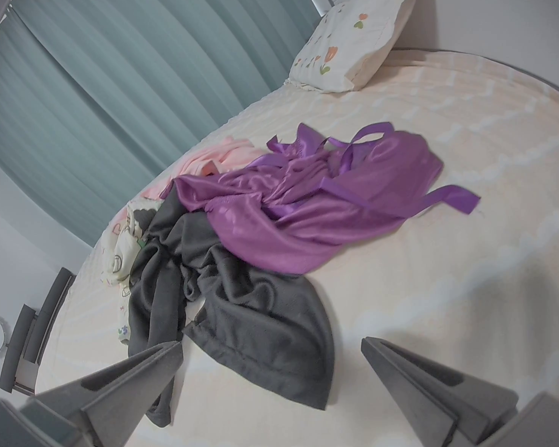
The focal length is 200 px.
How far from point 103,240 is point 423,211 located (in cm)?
37.8

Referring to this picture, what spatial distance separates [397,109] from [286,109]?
348mm

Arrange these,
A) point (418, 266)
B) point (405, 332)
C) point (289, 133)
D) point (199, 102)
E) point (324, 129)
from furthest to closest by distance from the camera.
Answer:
1. point (199, 102)
2. point (289, 133)
3. point (324, 129)
4. point (418, 266)
5. point (405, 332)

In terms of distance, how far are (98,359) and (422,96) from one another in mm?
735

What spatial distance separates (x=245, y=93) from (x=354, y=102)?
111.8 centimetres

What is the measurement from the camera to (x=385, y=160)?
0.478ft

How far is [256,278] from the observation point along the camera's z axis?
16.6 cm

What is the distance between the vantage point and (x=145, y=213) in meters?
0.227

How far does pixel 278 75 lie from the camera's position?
44.47 inches

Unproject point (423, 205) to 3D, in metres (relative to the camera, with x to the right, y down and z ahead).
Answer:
(0.114, -0.017, 0.137)

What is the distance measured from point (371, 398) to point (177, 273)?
21.7 cm

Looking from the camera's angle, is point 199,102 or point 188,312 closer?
point 188,312

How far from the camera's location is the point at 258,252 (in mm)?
159

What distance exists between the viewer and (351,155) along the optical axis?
17.8 cm

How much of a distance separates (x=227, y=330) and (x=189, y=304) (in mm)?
87

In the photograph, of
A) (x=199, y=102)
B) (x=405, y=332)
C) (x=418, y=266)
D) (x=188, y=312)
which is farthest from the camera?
(x=199, y=102)

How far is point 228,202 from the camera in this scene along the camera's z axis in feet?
0.621

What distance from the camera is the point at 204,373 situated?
0.136m

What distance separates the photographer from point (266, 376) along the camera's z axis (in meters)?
0.110

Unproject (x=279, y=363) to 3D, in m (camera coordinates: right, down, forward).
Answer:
(0.001, 0.093, 0.111)

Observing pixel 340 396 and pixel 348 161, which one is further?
pixel 348 161

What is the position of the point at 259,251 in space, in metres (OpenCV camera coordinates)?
(-0.016, 0.023, 0.158)

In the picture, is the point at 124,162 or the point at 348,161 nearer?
the point at 348,161
